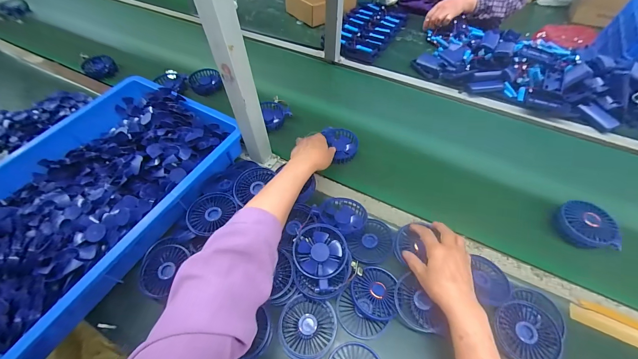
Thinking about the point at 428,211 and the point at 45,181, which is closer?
the point at 45,181

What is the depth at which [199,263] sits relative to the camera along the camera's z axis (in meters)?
0.314

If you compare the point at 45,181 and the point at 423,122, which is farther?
the point at 423,122

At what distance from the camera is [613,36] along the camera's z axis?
45.99 inches

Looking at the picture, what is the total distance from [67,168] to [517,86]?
41.66 inches

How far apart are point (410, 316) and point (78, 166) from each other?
0.708m

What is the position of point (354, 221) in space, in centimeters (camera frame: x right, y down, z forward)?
(6.6, 7.9, 51.8)

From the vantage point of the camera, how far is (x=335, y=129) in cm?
63.3

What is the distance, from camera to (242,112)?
504 millimetres

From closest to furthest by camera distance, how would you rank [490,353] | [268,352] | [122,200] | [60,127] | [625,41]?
[490,353], [268,352], [122,200], [60,127], [625,41]

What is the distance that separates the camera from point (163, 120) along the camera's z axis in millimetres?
593

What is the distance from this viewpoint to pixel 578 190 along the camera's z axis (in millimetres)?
637

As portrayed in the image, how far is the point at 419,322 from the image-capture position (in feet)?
1.406

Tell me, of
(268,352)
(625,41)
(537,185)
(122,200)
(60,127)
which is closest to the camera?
(268,352)

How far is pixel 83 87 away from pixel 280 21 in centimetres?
63.6

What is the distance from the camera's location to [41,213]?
0.516 metres

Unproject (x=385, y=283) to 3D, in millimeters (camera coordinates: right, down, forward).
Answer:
(110, 171, 456)

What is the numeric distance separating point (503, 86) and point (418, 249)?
54.5cm

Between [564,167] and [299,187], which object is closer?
[299,187]

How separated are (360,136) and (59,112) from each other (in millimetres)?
742

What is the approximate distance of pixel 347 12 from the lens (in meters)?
0.980

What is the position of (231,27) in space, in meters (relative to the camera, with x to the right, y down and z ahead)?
(-0.126, -0.219, 0.400)

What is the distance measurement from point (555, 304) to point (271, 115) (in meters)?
0.665
